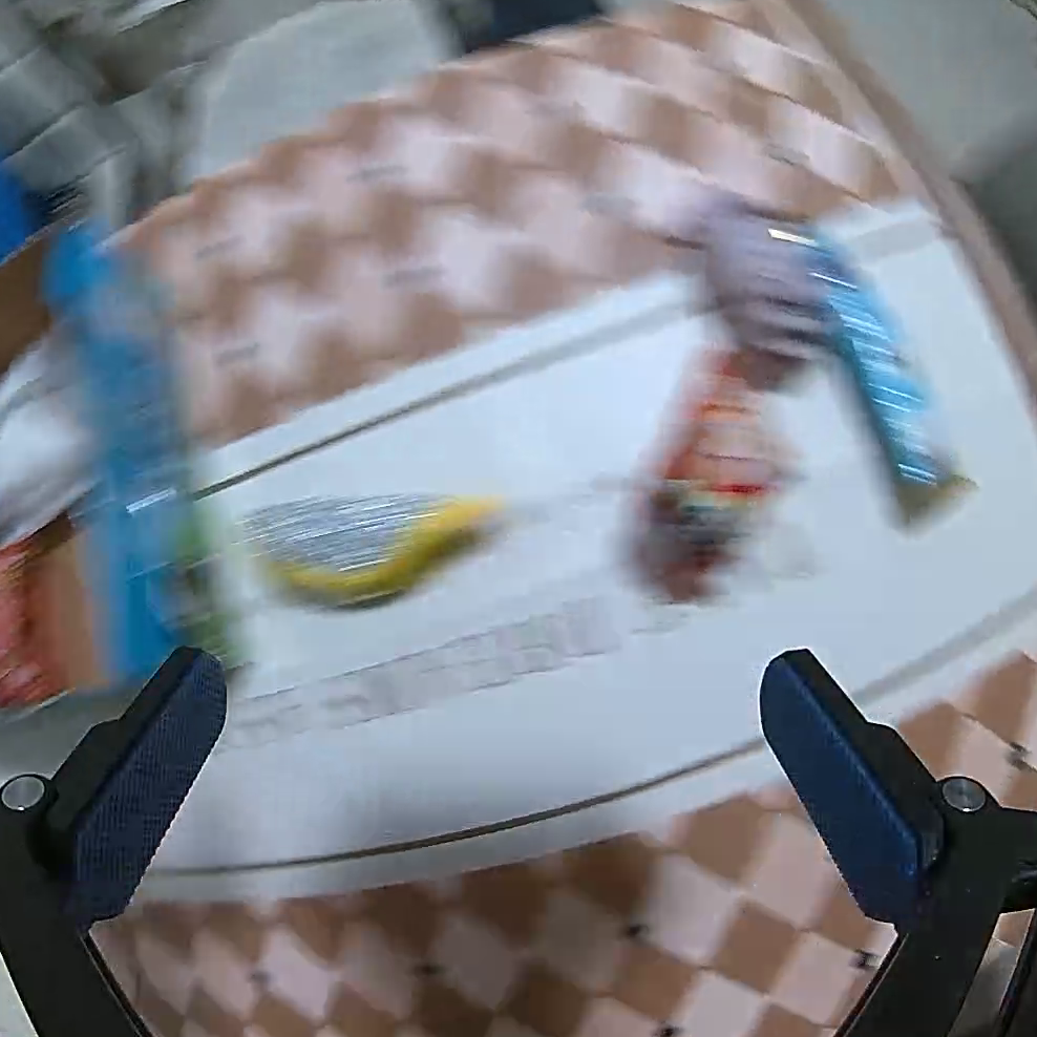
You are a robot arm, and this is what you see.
the orange-red packet distance to camera (centimetres) = 27.9
measured distance the light-blue stick pack near (x=879, y=376) to the yellow-and-grey pouch near (x=369, y=544) (centimetres) = 28.7
the yellow-and-grey pouch physical width (centimetres) = 5.8
est. distance the orange-red packet near (x=705, y=479) to the checked cloth near (x=452, y=961) (centimetres) = 30.7
